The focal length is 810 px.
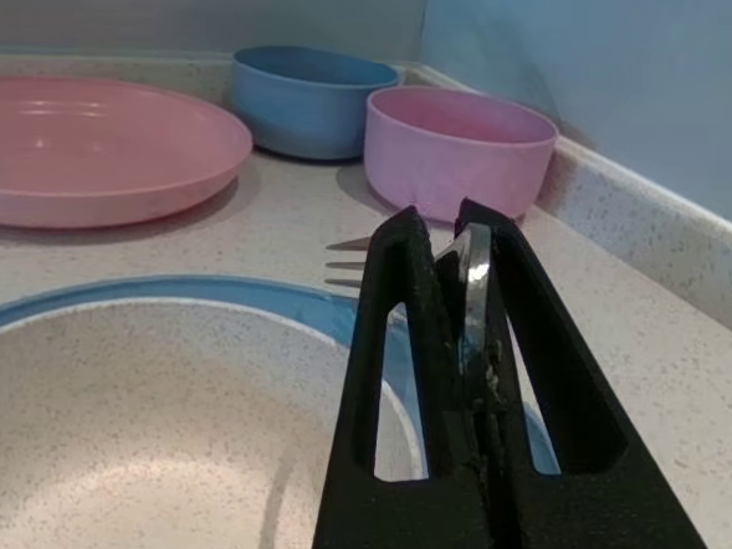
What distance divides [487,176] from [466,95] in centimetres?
9.0

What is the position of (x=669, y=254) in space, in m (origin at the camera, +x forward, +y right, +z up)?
(0.387, 0.147, 0.010)

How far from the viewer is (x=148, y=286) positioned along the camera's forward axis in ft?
0.94

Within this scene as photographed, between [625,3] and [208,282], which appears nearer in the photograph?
[208,282]

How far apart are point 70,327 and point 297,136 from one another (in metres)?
0.31

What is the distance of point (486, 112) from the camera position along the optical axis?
0.49m

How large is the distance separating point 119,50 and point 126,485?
1.359ft

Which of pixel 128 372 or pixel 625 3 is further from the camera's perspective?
pixel 625 3

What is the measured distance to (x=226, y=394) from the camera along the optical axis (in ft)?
0.73

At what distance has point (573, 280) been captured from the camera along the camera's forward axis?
0.39 m

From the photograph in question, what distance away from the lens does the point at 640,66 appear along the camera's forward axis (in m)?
0.41

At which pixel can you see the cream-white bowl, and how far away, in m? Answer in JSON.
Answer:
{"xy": [95, 470], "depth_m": 0.221}

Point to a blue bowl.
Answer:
(310, 97)

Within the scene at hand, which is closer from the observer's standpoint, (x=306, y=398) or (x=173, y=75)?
(x=306, y=398)

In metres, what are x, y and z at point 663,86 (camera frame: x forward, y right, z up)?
(0.402, 0.149, 0.095)

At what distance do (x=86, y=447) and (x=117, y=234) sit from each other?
0.18 metres

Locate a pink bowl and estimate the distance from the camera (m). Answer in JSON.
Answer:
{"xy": [454, 148], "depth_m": 0.421}

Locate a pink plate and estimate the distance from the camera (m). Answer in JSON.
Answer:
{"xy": [44, 148], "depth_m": 0.476}

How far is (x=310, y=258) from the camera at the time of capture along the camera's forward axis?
38.9cm

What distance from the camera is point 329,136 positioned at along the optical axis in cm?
49.7

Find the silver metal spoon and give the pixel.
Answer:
(475, 292)

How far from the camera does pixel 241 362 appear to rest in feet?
0.72
